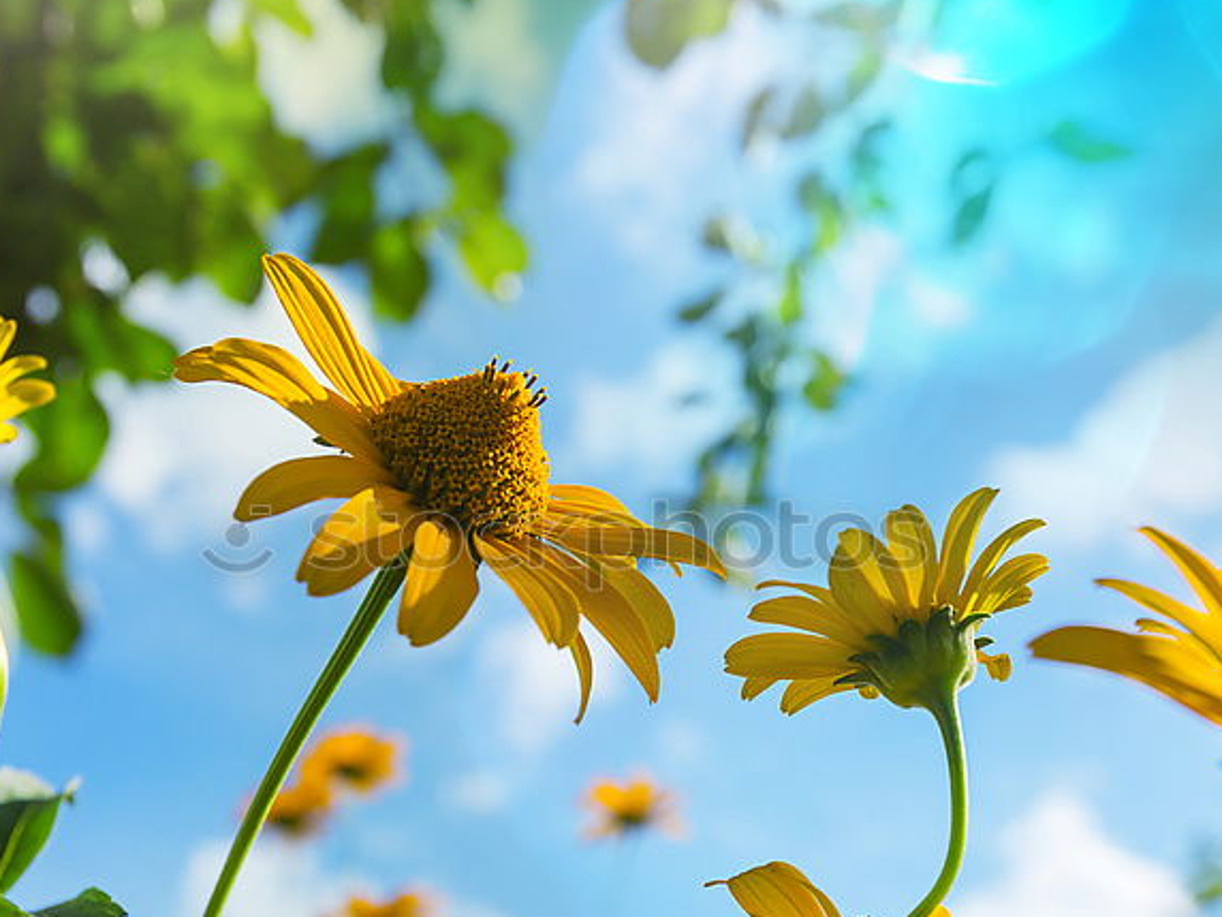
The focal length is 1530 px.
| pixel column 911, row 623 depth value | 16.5cm |
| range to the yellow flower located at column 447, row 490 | 17.2cm |
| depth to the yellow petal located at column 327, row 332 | 18.4cm |
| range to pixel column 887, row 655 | 16.6cm |
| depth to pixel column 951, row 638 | 16.4cm |
